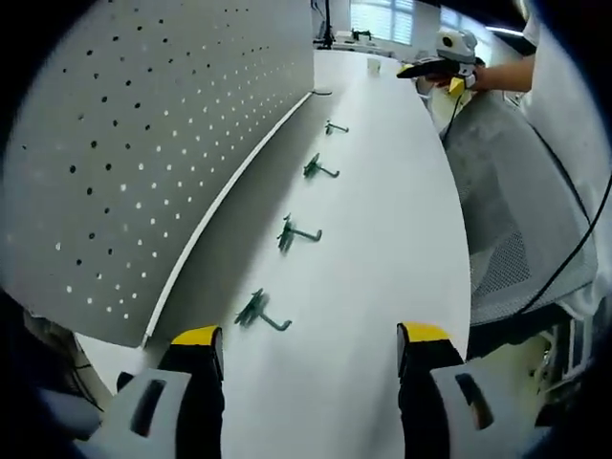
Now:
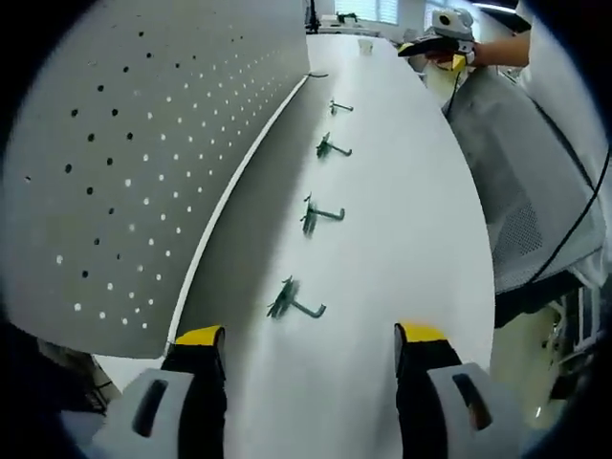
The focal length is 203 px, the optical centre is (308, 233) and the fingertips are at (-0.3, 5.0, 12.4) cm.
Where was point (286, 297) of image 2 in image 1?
[255, 308]
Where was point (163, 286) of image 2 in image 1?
[148, 283]
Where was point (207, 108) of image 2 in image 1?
[203, 123]
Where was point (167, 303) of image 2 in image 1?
[149, 299]
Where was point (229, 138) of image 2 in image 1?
[222, 152]
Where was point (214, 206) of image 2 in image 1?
[202, 216]
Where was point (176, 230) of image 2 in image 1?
[163, 235]
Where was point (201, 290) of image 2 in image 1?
[181, 292]
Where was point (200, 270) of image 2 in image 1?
[182, 274]
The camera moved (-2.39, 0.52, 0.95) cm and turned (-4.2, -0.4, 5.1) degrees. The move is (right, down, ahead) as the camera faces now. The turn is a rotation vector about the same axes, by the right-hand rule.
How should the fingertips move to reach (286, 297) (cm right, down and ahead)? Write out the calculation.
In image 1: (255, 308)
Lens distortion: too large to triangulate
Depth ≈ 18.4 cm
Right of the camera ≈ -2.1 cm
Down from the camera ≈ 6.1 cm
Offset = (right, down, depth) - fingertips = (-2.1, 6.1, 18.4) - (-0.3, 5.0, 12.4) = (-1.8, 1.1, 6.0) cm
If I closed now, would that point be between the fingertips? no
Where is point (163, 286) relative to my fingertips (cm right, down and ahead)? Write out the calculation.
In image 1: (148, 283)
Lens distortion: too large to triangulate
Depth ≈ 15.8 cm
Right of the camera ≈ -14.3 cm
Down from the camera ≈ 5.3 cm
Offset = (right, down, depth) - fingertips = (-14.3, 5.3, 15.8) - (-0.3, 5.0, 12.4) = (-14.0, 0.3, 3.4) cm
If I closed now, would that point be between the fingertips? no
